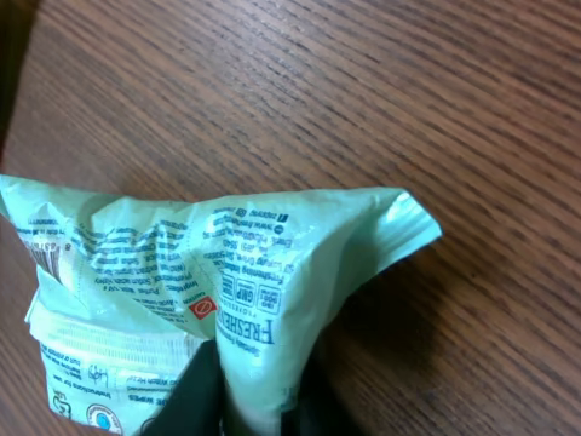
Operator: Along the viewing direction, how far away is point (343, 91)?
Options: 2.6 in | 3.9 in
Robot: 3.9 in
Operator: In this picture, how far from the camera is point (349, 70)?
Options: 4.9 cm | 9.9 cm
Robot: 9.9 cm
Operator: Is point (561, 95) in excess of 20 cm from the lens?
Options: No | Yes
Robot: No
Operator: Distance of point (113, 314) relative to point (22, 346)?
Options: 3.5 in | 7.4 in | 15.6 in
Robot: 3.5 in
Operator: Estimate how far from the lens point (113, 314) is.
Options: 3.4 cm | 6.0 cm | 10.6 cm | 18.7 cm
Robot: 10.6 cm
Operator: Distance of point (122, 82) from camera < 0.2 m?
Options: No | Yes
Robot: Yes
